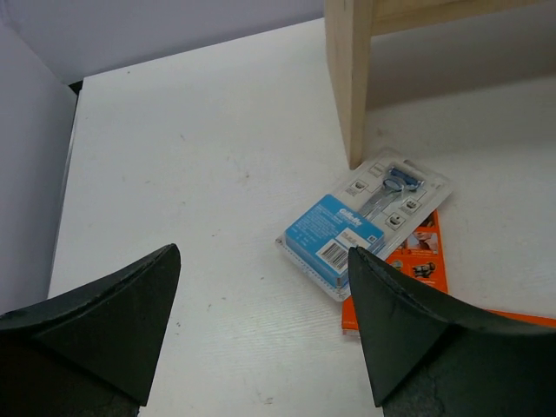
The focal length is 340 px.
Query: In the direction the fingers point, how far is the orange box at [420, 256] ahead of the jaws?
A) 10.5 centimetres
B) 5.9 centimetres
Result: A)
Query: Is the gripper to the left of the orange box in the image?
A) Yes
B) No
Result: A)
